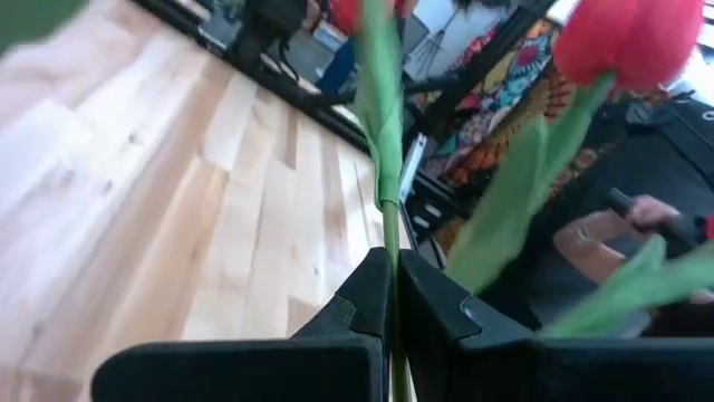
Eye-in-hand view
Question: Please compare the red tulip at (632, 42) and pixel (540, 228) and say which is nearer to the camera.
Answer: the red tulip at (632, 42)

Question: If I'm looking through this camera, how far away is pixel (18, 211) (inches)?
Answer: roughly 9.7 in

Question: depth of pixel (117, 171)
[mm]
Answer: roughly 323 mm

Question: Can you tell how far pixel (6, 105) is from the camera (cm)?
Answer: roughly 29.4 cm

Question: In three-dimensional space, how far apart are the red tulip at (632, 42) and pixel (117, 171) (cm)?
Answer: roughly 37.0 cm

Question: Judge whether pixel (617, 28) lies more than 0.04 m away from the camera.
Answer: yes

